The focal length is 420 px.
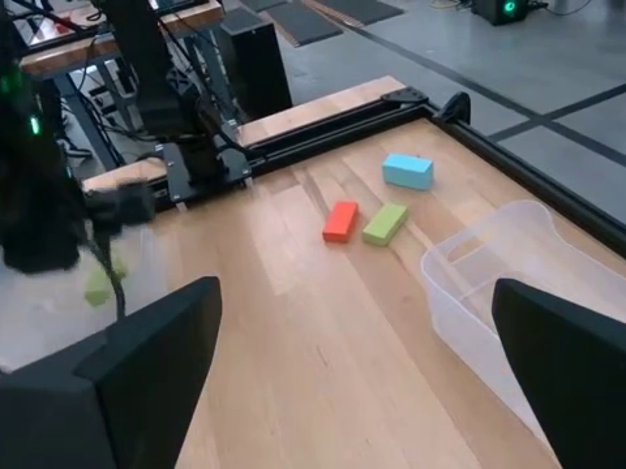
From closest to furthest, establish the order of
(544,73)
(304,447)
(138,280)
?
(304,447)
(138,280)
(544,73)

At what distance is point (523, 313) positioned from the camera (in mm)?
92

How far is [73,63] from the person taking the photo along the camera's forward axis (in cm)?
154.8

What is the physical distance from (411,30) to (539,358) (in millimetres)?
3798

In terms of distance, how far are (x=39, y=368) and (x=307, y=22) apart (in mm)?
4336

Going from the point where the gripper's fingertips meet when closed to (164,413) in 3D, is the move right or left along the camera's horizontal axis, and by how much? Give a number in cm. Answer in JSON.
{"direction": "left", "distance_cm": 4.1}

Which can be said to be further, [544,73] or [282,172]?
[544,73]

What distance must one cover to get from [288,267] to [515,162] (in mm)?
327

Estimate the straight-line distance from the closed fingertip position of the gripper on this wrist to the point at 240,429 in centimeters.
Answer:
30.2

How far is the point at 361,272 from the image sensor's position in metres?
0.467

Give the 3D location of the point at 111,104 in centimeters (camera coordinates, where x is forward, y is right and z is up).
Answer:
(265.9, -129.9, 83.8)

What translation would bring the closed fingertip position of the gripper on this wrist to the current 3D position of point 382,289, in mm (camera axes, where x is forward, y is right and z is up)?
(334, 63, -41)

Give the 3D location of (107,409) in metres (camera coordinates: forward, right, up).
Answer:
(0.064, -0.032, -0.027)

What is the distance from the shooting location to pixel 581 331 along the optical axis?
7.6cm

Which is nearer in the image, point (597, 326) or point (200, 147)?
point (597, 326)

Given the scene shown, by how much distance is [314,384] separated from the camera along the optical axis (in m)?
0.378

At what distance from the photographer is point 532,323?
0.291 feet

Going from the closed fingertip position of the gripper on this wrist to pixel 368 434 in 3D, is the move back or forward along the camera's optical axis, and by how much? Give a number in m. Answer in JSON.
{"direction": "forward", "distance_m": 0.229}

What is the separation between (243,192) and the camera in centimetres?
62.5

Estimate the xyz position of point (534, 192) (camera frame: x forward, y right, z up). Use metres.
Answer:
(0.508, 0.271, 0.052)

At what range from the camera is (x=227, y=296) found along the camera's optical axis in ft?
1.569

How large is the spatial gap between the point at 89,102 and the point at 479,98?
203.4 centimetres

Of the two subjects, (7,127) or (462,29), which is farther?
(462,29)

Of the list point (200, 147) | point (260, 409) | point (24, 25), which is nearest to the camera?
point (260, 409)

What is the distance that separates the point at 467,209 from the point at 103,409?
50.4 cm

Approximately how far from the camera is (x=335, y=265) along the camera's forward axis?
0.483m

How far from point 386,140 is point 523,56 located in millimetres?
2615
